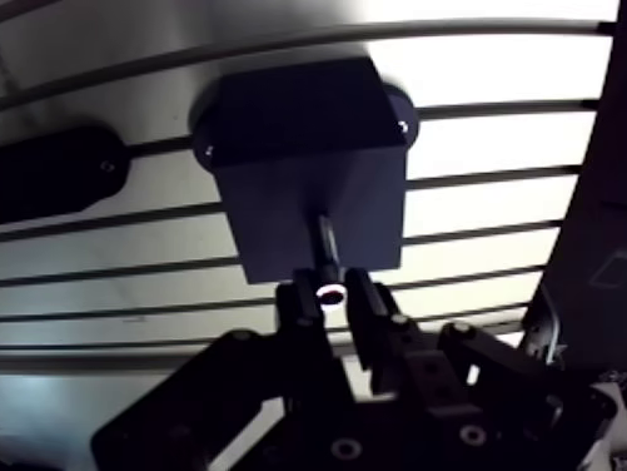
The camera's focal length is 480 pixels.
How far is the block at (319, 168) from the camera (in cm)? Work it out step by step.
Physical size ≈ 7.4 cm
Edge pixels: (214, 180), (406, 159)
Size in pixels = √((406 − 214)² + (180 − 159)²) = 193 px
Distance = focal length × physical size / size in pixels = 480 × 7.4 / 193 = 18.4 cm
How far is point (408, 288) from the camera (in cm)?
35.0
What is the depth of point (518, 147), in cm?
24.8
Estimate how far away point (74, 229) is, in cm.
31.2
